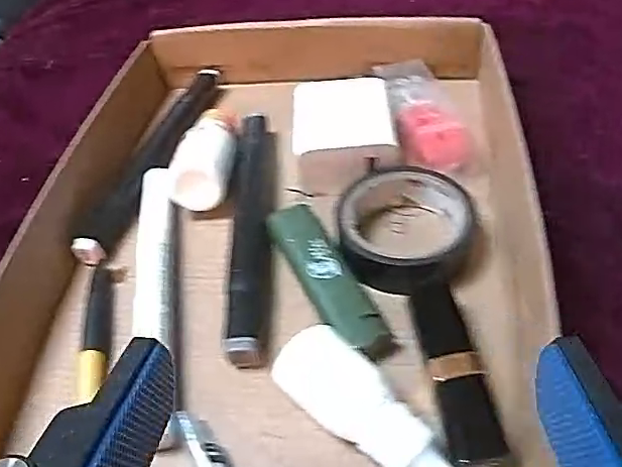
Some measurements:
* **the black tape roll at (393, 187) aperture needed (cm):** 5.4
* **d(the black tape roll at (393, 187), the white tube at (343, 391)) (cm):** 10.7
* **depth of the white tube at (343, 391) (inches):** 7.2
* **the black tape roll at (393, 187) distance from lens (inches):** 10.5
